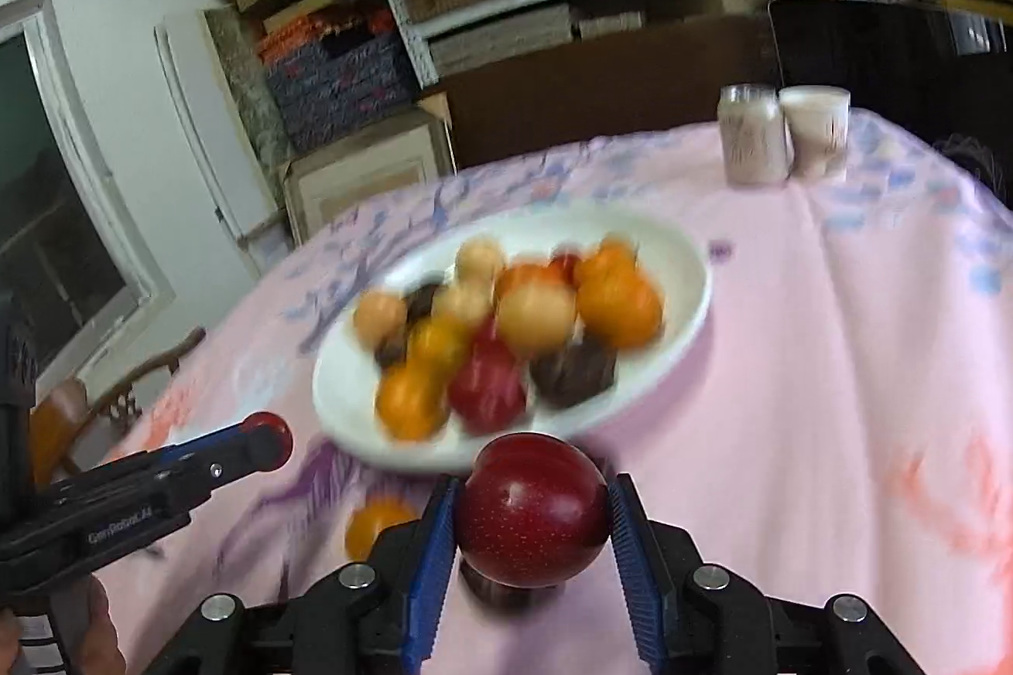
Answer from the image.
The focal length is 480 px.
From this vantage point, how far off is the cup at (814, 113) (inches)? roughly 13.0 inches
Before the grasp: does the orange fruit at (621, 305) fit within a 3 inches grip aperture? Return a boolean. true
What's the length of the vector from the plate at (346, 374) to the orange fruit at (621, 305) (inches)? roughly 7.3 inches
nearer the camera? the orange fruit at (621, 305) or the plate the orange fruit
